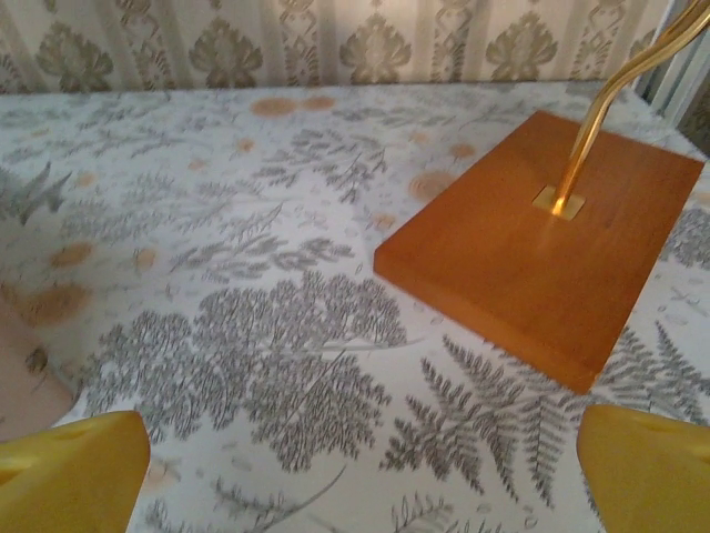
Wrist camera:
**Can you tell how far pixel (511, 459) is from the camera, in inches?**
I'd estimate 6.8 inches.

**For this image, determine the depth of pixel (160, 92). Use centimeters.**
Roughly 41.1 centimeters.

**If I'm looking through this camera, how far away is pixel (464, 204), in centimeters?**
Estimated at 26.1 centimeters.

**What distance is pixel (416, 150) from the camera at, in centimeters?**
Depth: 33.7 centimeters.

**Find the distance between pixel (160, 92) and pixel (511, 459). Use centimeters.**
~42.4 centimeters

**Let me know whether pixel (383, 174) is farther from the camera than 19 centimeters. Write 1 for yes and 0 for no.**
1

